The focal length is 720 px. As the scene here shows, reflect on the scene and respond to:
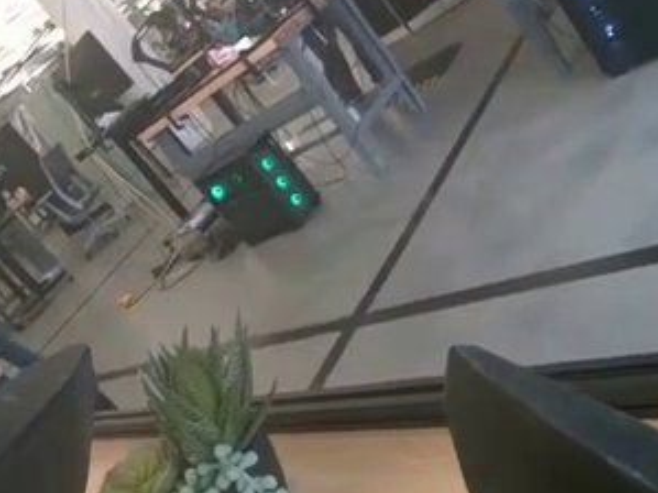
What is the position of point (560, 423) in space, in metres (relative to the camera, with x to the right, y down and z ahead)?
(0.025, 0.020, 0.084)

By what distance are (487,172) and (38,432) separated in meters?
2.91

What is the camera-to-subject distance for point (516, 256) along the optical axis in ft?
7.56

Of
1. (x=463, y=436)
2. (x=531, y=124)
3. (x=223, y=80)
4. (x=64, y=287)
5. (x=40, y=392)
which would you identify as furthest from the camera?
(x=64, y=287)

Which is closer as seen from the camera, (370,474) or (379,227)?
(370,474)

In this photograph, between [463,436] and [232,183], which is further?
[232,183]

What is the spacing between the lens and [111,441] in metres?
0.68

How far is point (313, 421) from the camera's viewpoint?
1.573 feet

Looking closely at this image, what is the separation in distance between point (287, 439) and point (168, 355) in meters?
0.12

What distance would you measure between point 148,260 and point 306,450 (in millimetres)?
4000

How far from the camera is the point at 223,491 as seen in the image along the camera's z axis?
1.200 ft

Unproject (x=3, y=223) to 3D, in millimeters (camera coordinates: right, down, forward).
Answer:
(-2040, -146, 4169)

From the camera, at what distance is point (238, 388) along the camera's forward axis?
0.39 meters

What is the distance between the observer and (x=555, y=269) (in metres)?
2.11

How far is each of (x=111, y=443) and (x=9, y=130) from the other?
3947mm

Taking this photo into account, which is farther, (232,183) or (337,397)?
(232,183)

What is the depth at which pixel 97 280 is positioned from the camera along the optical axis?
4340 mm

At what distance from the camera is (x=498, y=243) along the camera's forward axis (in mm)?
2427

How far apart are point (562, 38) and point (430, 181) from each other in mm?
788

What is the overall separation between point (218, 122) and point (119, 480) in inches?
134.92

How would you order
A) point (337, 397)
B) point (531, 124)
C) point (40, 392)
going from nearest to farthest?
point (40, 392), point (337, 397), point (531, 124)

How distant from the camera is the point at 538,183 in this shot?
8.450 ft

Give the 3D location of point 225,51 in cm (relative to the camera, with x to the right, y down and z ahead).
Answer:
(-53.7, -98.7, 356.7)
